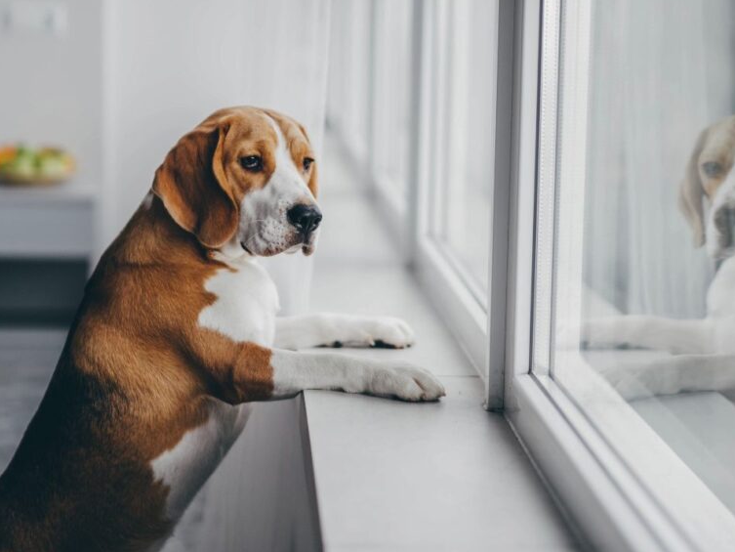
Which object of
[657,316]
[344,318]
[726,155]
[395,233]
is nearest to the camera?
[726,155]

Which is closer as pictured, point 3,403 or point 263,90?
point 263,90

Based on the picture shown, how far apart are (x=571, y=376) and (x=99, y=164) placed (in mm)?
2716

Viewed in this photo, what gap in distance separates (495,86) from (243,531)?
0.93 meters

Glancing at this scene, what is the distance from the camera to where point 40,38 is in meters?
3.81

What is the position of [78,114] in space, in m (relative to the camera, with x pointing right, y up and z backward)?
(-0.99, 0.55, -3.87)

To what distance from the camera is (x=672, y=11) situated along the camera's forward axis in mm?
1096

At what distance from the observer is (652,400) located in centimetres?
120

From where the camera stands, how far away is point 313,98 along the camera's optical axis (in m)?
2.08

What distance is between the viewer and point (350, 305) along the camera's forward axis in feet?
7.75

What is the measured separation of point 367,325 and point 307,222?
45 centimetres

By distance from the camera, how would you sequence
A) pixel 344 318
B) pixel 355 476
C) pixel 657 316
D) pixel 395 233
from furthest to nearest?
pixel 395 233 > pixel 344 318 > pixel 355 476 > pixel 657 316

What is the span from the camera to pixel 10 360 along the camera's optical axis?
11.6ft

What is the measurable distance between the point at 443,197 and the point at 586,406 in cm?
128

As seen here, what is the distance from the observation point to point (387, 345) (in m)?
1.94

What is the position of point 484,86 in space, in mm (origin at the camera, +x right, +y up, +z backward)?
(236, 381, -2258)

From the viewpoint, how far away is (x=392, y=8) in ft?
12.6

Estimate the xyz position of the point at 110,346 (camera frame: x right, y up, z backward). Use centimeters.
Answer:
(-36, -10, -156)

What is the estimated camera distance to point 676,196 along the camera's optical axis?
1095 mm

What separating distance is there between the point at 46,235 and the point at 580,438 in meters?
2.59

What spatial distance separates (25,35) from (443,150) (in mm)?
1851

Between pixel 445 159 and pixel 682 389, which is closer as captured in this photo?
pixel 682 389

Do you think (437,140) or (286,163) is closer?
(286,163)
